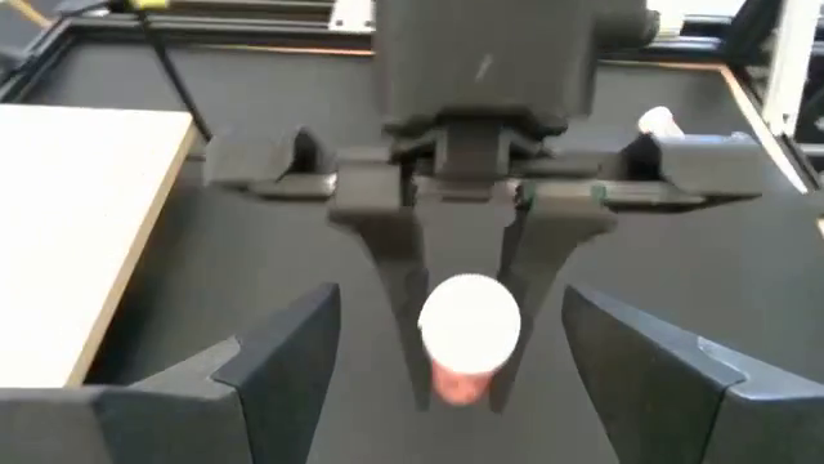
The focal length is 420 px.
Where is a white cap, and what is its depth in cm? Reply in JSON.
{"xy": [470, 315], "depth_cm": 11.4}
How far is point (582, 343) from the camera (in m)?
0.096
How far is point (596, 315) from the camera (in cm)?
8.9
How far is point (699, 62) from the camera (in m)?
0.458
